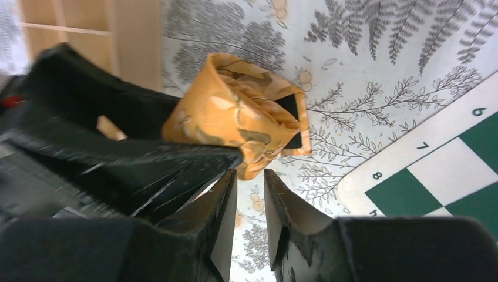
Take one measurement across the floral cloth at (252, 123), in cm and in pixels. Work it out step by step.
Physical span ~ 10.2 cm
Opposite edges: (188, 90), (307, 153)
Span in the image = sqrt((307 - 188)**2 + (153 - 90)**2) = 135 px
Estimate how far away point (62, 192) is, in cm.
12.8
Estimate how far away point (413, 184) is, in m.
0.19
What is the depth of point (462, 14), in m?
0.15
